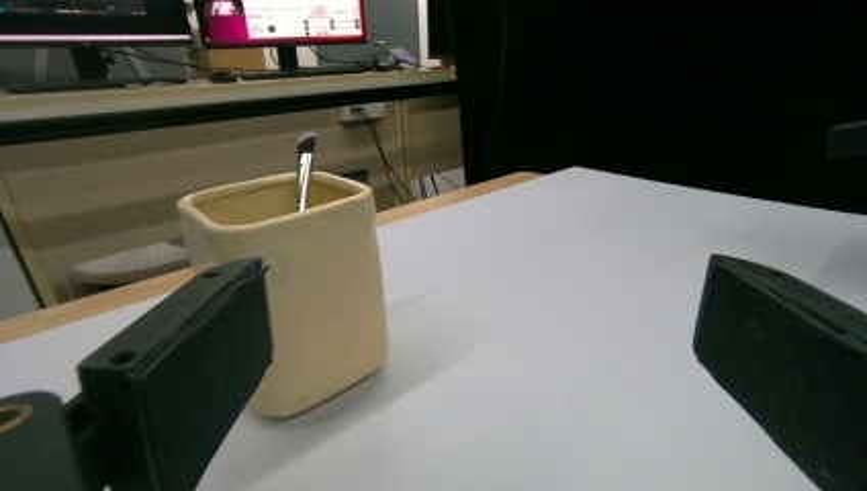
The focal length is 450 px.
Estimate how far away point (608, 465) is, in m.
0.197
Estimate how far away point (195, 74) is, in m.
1.825
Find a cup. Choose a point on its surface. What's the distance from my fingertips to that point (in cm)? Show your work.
Where the fingertips would meet: at (472, 274), depth ≈ 11.4 cm
Cup: at (293, 285), depth ≈ 20.5 cm
Ahead = object depth - fingertip depth = 20.5 - 11.4 = 9.1 cm
Right of the fingertips ≈ -7.5 cm
Down from the fingertips ≈ 1.1 cm
Total distance = √(ahead² + right² + down²) = √(9.1² + (-7.5)² + 1.1²) = 11.8 cm
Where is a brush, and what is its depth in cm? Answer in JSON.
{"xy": [305, 170], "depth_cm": 26.4}
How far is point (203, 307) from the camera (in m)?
0.070
